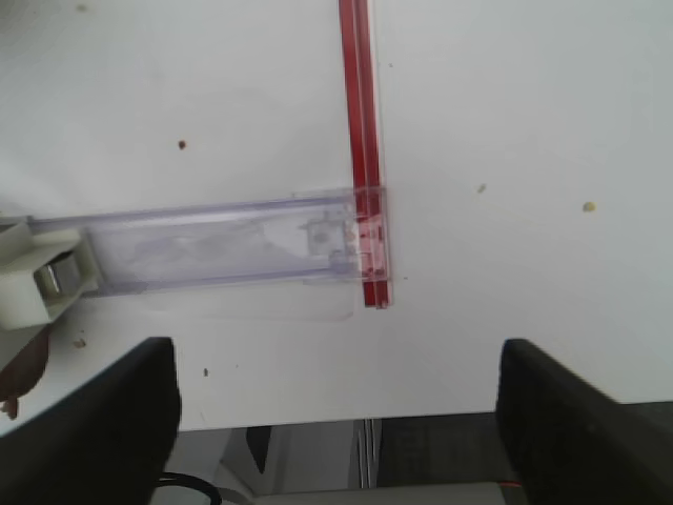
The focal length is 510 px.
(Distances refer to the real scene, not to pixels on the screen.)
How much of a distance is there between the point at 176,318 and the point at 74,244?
0.051 metres

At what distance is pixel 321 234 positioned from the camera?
208 millimetres

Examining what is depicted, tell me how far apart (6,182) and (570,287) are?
0.231 meters

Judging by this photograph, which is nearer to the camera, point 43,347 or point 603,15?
point 603,15

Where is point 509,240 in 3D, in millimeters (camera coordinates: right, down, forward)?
(69, 2, 208)

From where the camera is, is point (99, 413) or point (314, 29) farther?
point (314, 29)

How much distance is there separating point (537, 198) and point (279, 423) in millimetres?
151

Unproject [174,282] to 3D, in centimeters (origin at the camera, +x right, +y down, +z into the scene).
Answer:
(-6.9, 1.9, 21.6)

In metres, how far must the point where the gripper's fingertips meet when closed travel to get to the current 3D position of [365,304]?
0.099

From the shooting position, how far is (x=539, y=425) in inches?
3.88

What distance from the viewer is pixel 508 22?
0.182 meters

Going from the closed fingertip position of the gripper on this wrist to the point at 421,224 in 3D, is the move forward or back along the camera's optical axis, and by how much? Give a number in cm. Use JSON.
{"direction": "forward", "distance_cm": 8.7}

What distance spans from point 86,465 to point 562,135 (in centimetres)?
18.3

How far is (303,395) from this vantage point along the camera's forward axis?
233mm

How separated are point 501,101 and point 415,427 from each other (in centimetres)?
101.5

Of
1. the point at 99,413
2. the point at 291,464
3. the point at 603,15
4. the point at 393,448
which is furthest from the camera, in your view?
the point at 393,448

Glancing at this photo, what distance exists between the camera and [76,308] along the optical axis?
0.727 feet

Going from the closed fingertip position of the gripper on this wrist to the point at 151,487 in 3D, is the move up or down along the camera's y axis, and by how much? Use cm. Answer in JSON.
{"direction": "down", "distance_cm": 1.8}

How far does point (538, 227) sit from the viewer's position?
0.675 ft

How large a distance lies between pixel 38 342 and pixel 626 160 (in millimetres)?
233

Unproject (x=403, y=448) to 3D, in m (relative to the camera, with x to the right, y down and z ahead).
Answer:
(0.137, 0.454, 1.106)

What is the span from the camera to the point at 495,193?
20.1 centimetres

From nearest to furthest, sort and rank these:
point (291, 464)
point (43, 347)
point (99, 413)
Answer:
point (99, 413) → point (43, 347) → point (291, 464)

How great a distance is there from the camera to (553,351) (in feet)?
0.732

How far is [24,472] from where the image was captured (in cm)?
6.7

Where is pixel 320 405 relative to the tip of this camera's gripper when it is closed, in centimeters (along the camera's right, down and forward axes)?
(-0.9, 4.4, 11.6)
